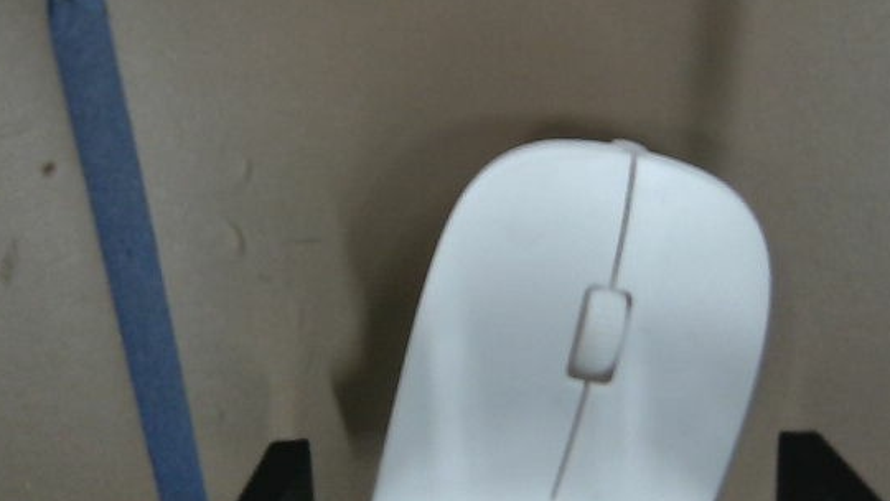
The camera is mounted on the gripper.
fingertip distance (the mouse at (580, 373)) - 1.8 in.
